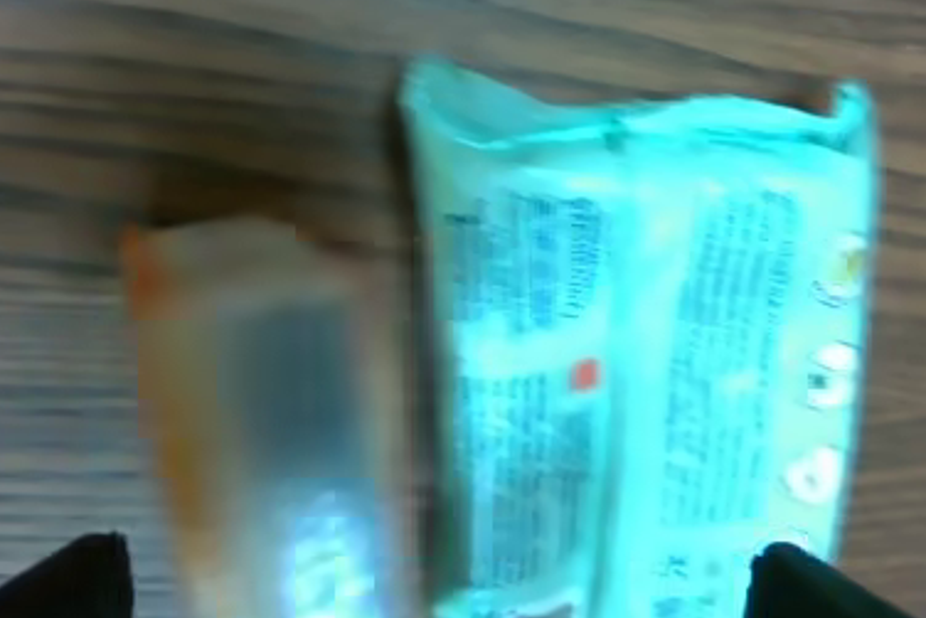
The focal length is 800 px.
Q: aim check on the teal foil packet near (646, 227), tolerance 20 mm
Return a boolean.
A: false
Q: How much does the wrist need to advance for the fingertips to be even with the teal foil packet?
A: 43 mm
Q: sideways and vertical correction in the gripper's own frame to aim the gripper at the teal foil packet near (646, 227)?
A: right: 30 mm; up: 29 mm
